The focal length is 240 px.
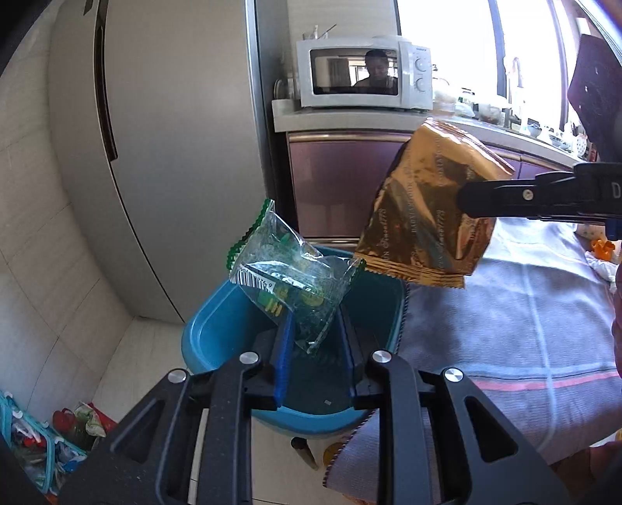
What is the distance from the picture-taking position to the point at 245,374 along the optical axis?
0.067 metres

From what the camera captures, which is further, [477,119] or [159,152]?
[477,119]

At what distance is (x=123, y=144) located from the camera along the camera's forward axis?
1.570 ft

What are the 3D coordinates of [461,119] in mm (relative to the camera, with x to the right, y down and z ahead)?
(542, -485, 657)

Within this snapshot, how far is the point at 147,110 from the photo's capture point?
16.73 inches

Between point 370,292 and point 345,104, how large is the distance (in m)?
0.650

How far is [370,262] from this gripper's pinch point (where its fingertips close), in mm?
50

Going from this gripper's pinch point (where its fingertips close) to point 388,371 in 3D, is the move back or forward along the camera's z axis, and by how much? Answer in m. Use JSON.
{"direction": "back", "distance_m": 0.064}

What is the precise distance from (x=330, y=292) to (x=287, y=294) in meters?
0.021

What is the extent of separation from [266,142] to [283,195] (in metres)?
0.177

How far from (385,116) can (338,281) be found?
1.786ft

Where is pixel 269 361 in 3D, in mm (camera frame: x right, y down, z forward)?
(-15, 38, 77)

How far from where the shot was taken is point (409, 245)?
0.429ft

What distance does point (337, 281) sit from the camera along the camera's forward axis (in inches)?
4.71

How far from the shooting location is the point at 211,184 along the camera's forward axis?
0.553m

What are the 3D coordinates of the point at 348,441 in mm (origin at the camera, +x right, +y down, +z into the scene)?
(22, 119, 115)

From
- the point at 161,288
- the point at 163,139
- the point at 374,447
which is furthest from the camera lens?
the point at 161,288

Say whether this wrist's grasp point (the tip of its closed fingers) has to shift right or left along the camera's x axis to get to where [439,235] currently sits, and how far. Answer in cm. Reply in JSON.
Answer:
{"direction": "right", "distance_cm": 6.8}

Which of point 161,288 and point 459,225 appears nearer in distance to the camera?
point 459,225

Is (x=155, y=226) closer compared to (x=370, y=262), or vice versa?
(x=370, y=262)

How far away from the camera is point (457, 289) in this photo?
15.9cm

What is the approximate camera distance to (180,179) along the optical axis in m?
0.547

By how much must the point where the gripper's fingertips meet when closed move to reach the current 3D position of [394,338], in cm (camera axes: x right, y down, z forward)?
(6.9, 3.9, 5.5)

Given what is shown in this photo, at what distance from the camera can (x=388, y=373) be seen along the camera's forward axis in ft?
0.215

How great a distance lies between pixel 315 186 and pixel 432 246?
0.549 metres

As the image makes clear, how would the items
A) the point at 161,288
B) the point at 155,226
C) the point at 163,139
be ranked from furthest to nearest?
the point at 161,288
the point at 155,226
the point at 163,139

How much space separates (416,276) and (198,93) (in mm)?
570
